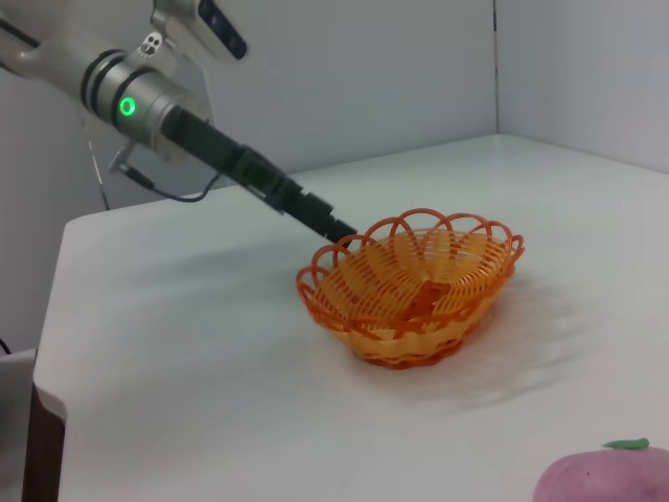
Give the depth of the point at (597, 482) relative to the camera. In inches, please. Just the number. 8.3
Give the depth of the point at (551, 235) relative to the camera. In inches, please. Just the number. 20.7
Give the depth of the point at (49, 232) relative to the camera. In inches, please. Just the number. 42.8
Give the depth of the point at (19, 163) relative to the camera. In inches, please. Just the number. 40.7
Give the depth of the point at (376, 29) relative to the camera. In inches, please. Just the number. 31.6
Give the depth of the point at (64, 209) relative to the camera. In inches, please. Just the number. 42.7
